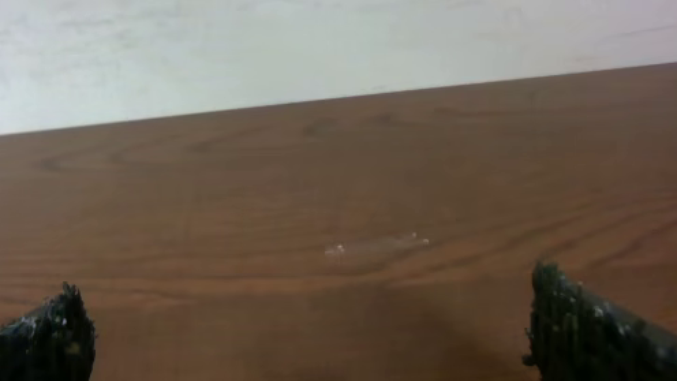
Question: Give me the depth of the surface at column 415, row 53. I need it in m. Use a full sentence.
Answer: Looking through the camera, the surface at column 415, row 53 is about 0.59 m away.

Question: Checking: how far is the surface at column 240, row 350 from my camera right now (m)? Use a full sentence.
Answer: Relative to the camera, the surface at column 240, row 350 sits at a depth of 0.29 m.

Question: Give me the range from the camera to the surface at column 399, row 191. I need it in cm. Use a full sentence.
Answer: Along the camera's viewing axis, the surface at column 399, row 191 is 42 cm out.

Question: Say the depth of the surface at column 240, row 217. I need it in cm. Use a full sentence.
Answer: From the lens, the surface at column 240, row 217 is about 40 cm away.

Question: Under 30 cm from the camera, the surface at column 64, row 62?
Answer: No.

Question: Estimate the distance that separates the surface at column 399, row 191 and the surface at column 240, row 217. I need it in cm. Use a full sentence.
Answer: A straight line from the surface at column 399, row 191 to the surface at column 240, row 217 would be 15 cm long.

